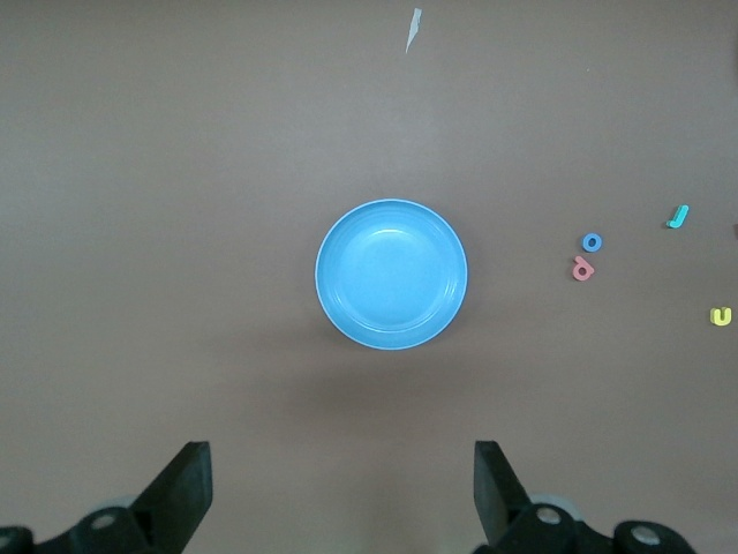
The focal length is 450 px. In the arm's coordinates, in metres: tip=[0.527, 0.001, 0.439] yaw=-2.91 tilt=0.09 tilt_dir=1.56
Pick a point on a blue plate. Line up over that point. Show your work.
Blue plate: at (391, 275)
Going straight down, the gripper lands at: (372, 271)
Error right in the image ≈ 0.025 m
Error up in the image ≈ -0.006 m
Image right, in the arm's axes = (cos(yaw), sin(yaw)) = (cos(-2.91), sin(-2.91)) = (-0.973, -0.230)
Image up, in the arm's axes = (-sin(yaw), cos(yaw)) = (0.230, -0.973)
Move = error right × image right + error up × image up = 0.025 × (-0.973, -0.230) + (-0.006) × (0.230, -0.973) = (-0.026, 0.000) m
Goal = tip + move = (0.527, 0.001) + (-0.026, 0.000) = (0.501, 0.001) m
Length of the move = √((-0.026)² + 0.000²) = 0.026 m
Lined up before the move (within 0.02 m)? 0.026 ≥ 0.02, so no
